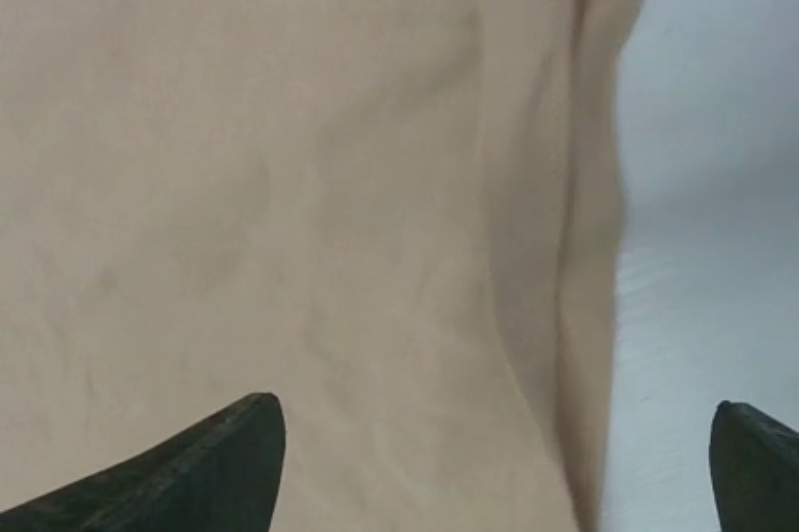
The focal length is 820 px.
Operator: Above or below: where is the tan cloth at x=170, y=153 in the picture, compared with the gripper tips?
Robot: The tan cloth at x=170, y=153 appears above the gripper tips in the picture.
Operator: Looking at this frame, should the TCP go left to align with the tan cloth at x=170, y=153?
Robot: yes
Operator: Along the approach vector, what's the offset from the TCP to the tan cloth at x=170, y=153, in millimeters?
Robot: Roughly 98mm ahead of the tips.
